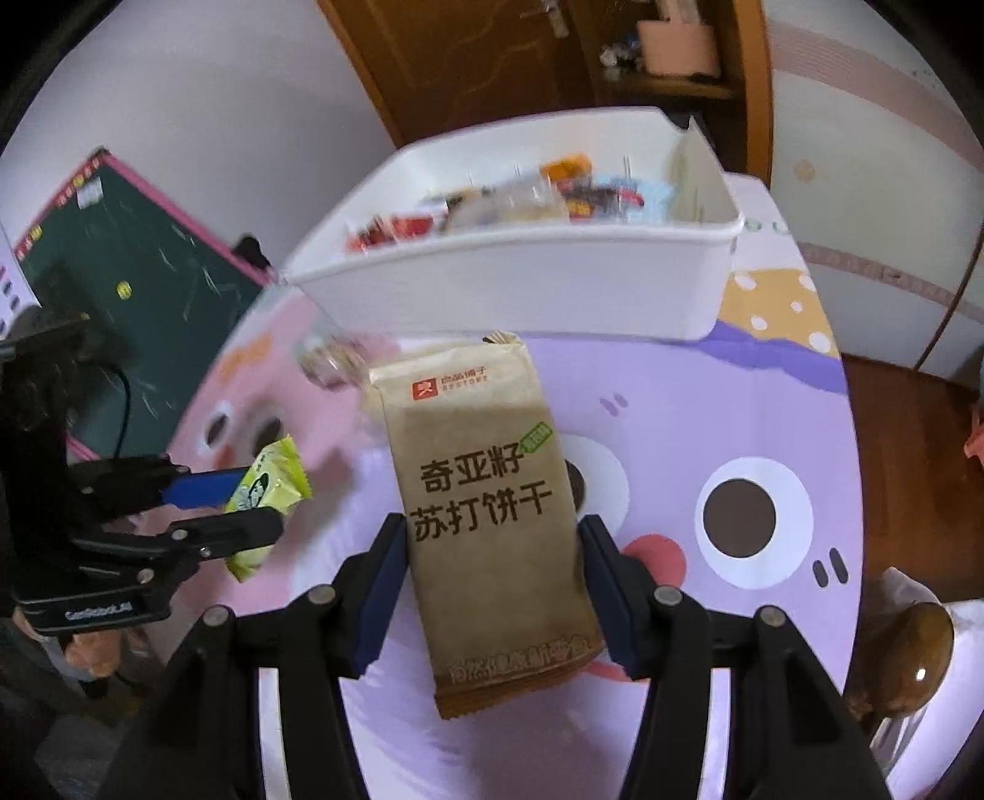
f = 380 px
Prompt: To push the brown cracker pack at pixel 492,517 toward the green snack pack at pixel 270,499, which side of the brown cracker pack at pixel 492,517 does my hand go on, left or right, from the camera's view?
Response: Right

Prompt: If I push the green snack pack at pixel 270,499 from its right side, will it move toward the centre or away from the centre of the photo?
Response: Away from the centre

